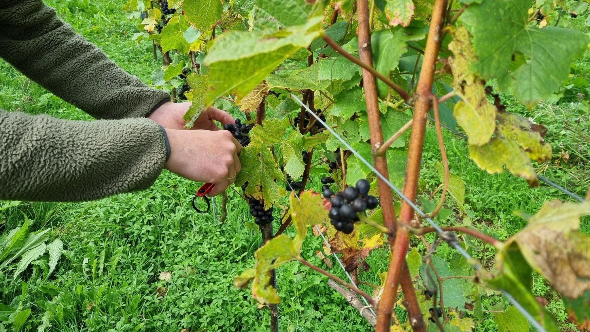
I'm trying to tell which is farther from the camera, the pruning shears or the dark purple grape cluster at (x=349, y=204). -> pruning shears
Guess how far the leaf stem at (x=369, y=68) is from the lens. Measure in centimeters. -> 44.4
What's the spatial distance between the dark purple grape cluster at (x=349, y=204) and the green grape leaf at (x=251, y=57), in centimeters? -> 15.5
Is the spot at (x=359, y=149) nearer to the point the photo was taken from than the green grape leaf at (x=251, y=57)? (yes/no) -> no
What depth would a depth sensor at the camera report for the spot at (x=145, y=129), in centimeters? -> 68.9
Straight-line distance, the pruning shears at (x=206, y=190) to the leaf stem at (x=369, y=68), in centimeters? -> 41.5
